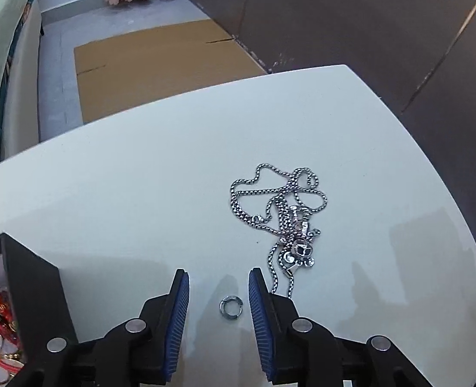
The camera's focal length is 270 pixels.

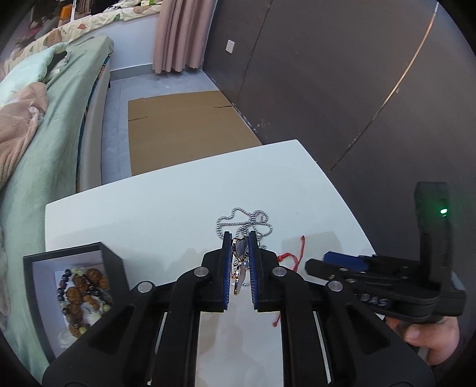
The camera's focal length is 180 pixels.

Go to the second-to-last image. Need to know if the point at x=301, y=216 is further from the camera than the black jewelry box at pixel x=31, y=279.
yep
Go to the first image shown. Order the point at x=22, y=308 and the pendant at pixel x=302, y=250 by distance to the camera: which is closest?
the point at x=22, y=308
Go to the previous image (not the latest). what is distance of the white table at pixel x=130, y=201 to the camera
6.0 in
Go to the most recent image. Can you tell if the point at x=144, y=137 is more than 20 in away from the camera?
yep
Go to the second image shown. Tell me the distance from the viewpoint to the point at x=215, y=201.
8.9 in
